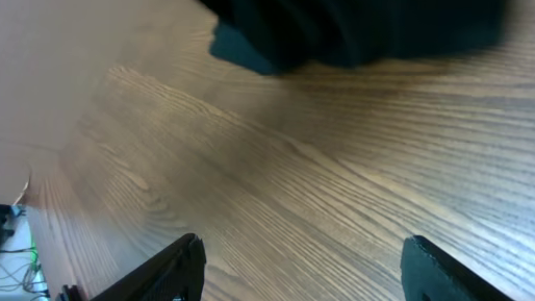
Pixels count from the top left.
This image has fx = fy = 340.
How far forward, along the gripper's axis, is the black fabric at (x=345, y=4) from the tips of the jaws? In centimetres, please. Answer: 27.0 centimeters
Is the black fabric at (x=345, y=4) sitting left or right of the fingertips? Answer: Right
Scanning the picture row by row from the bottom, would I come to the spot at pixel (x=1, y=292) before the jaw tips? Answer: Yes
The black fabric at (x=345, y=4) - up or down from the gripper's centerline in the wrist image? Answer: Up
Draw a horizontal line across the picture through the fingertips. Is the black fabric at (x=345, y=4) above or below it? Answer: Above
